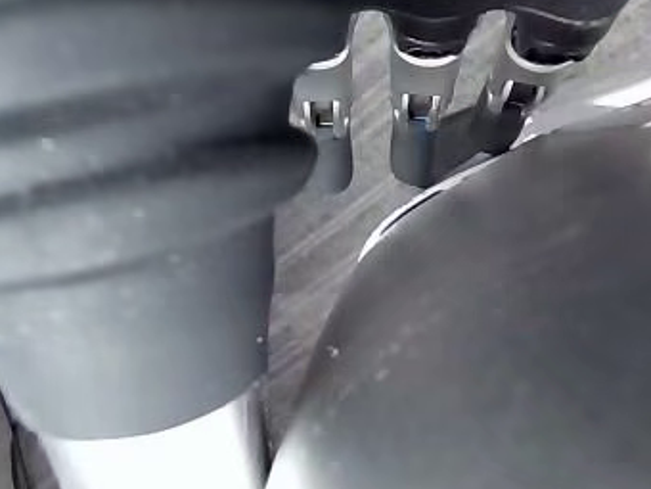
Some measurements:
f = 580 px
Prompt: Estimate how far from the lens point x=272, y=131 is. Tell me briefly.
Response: The camera sees point x=272, y=131 at a depth of 2.1 inches.

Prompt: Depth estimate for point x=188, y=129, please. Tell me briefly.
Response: Measured from the camera, point x=188, y=129 is 1.8 inches away.

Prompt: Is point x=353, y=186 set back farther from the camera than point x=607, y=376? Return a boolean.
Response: True

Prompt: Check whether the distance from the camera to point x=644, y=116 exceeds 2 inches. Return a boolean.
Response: True

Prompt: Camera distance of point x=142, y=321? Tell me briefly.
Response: In camera coordinates, point x=142, y=321 has a depth of 1.9 inches.

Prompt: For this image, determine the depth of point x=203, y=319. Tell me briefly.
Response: The distance from the camera to point x=203, y=319 is 2.0 inches.

